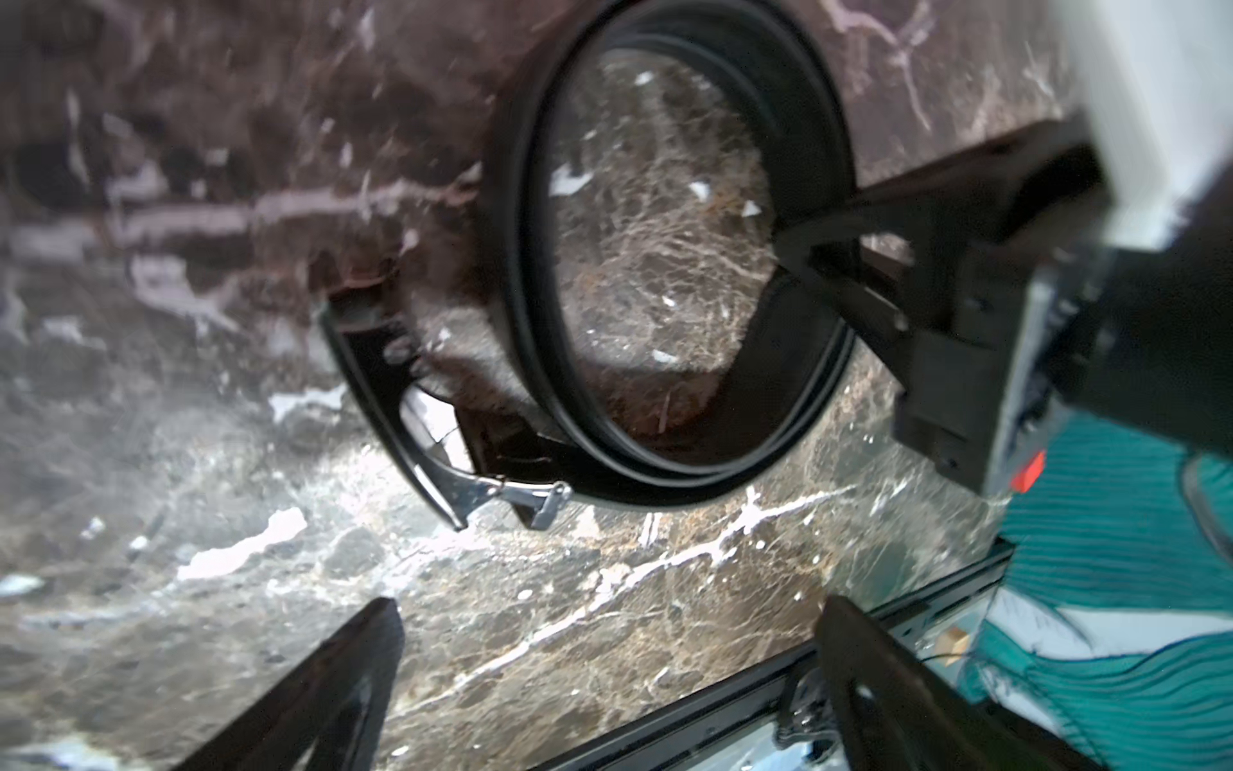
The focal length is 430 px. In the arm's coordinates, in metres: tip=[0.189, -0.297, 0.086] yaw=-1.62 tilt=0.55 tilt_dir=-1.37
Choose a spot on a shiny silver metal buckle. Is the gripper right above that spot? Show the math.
Shiny silver metal buckle: at (493, 493)
Spot straight below the gripper: (542, 525)
Error right in the picture ≈ -0.014 m
Error up in the picture ≈ 0.015 m
Picture right, in the arm's axes = (cos(yaw), sin(yaw)) = (cos(-1.62), sin(-1.62)) = (-0.049, -0.999)
Picture up, in the arm's axes = (-sin(yaw), cos(yaw)) = (0.999, -0.049)
Move = error right · picture right + error up · picture up = -0.014 · (-0.049, -0.999) + 0.015 · (0.999, -0.049) = (0.016, 0.013) m
New position = tip + move = (0.189, -0.297) + (0.016, 0.013) = (0.205, -0.284) m
Length of the move = √(0.016² + 0.013²) = 0.021 m
Lined up (within 0.02 m)? 0.021 ≥ 0.02, so no
